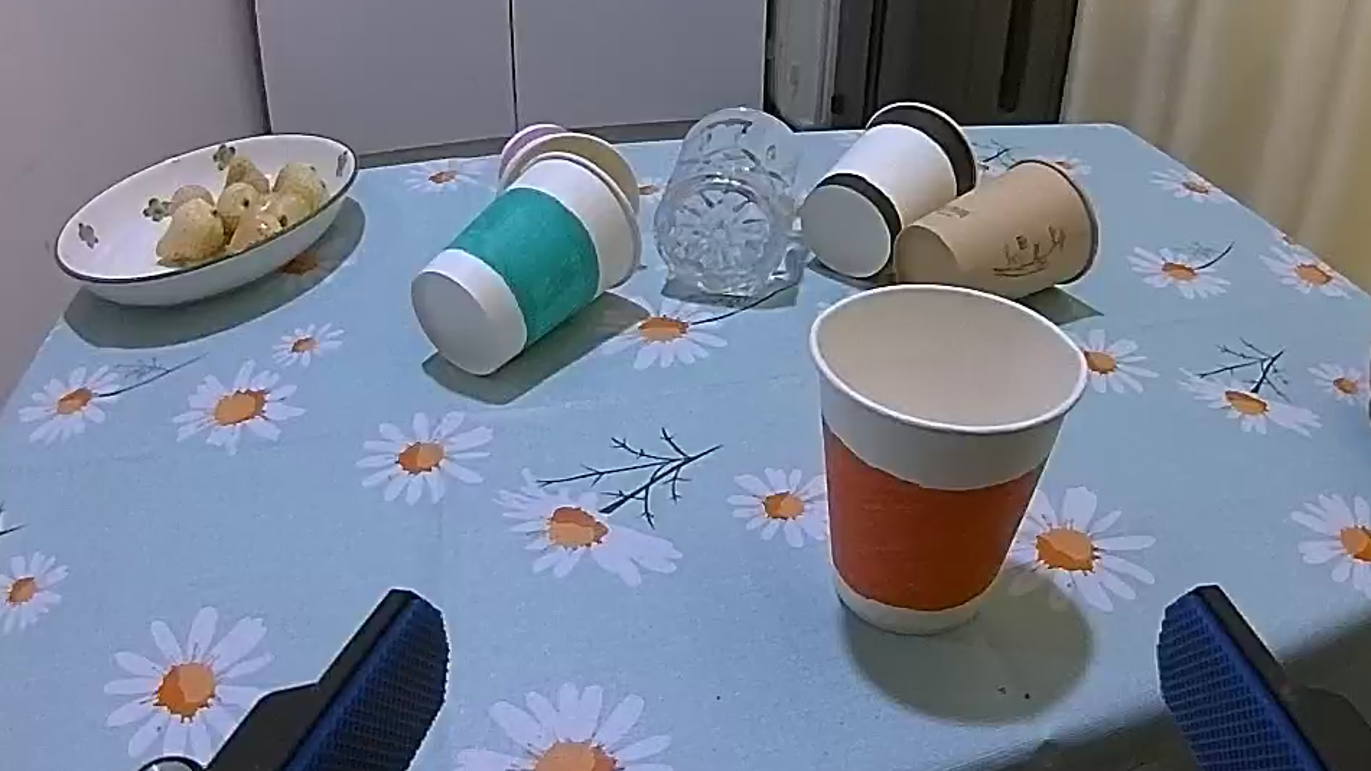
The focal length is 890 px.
Suppose the teal-banded cup at pixel (559, 237) stays put and the orange-banded paper cup at pixel (944, 386) is blown toward it. Would the orange-banded paper cup at pixel (944, 386) drift to the right in the photo?
[a] no
[b] yes
a
Which side of the frame, left or right, would you cut away to lose the orange-banded paper cup at pixel (944, 386) while keeping the teal-banded cup at pixel (559, 237)?
[a] right
[b] left
a
Subtracting the camera distance of the brown paper cup at pixel (1023, 230) from that of the orange-banded paper cup at pixel (944, 386), is the result positive or negative?
[a] positive
[b] negative
b
From which side should air be blown at the brown paper cup at pixel (1023, 230) to move it away from the photo's middle, left or right?
[a] left
[b] right
a
If the brown paper cup at pixel (1023, 230) were perfectly sharp in this shot, would any blur on the orange-banded paper cup at pixel (944, 386) come from it being behind the focus or in front of the focus?
[a] in front of the focus
[b] behind the focus
a
